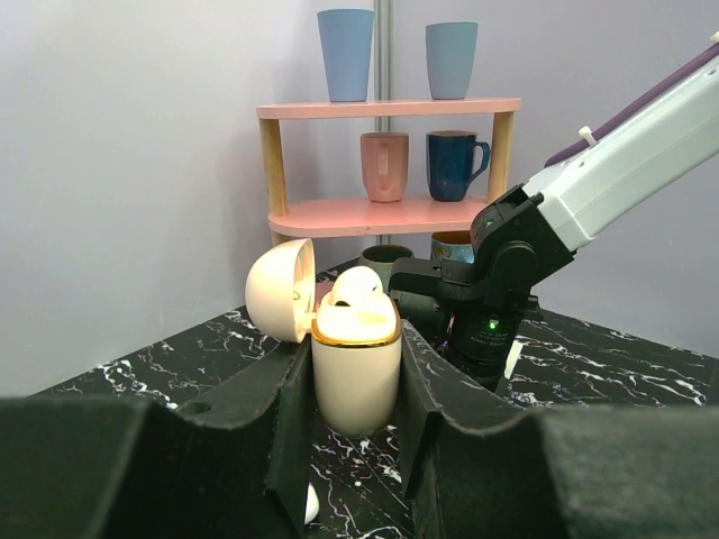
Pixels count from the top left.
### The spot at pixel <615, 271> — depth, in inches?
29.9 inches

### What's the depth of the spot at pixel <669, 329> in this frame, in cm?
73.5 centimeters

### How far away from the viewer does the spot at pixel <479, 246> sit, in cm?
34.5 centimeters

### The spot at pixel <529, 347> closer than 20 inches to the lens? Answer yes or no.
no

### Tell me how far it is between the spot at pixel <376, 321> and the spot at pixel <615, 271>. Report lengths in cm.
79.0 centimeters

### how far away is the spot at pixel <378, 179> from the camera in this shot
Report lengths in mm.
732 millimeters

